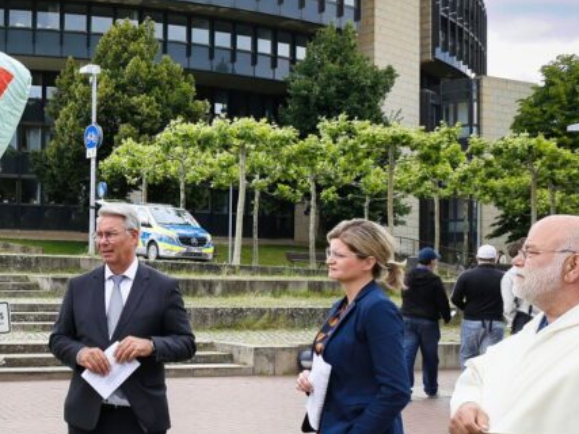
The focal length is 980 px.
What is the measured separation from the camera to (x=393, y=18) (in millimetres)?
54877

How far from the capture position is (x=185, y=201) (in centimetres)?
3884

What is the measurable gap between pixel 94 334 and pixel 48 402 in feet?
23.1

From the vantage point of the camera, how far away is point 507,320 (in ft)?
42.5

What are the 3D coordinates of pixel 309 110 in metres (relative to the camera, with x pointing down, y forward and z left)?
(-4.81, 44.81, -0.87)

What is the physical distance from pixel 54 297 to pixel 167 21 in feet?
100

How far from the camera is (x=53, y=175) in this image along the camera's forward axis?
129ft

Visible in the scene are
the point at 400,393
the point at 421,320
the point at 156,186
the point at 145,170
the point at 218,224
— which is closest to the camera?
the point at 400,393

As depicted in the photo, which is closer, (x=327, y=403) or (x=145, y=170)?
(x=327, y=403)

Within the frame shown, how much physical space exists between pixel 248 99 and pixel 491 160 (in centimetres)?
1927

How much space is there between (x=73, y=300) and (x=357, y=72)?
40130 mm

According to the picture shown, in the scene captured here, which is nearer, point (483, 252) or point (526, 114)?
point (483, 252)

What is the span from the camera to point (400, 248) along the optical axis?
155ft

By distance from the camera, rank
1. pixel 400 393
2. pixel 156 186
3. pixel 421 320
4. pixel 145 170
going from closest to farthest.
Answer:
pixel 400 393
pixel 421 320
pixel 145 170
pixel 156 186

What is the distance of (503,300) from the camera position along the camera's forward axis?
39.4 feet

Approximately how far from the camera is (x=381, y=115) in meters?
44.9

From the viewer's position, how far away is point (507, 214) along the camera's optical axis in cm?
4360

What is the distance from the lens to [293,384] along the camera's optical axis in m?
14.2

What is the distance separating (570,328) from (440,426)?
27.0 ft

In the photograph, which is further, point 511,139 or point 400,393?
point 511,139

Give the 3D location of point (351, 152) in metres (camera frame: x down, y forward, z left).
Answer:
(-2.11, 32.66, -1.98)

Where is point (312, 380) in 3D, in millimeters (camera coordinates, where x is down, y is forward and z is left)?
(738, 4552, -96)

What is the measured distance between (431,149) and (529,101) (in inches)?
735
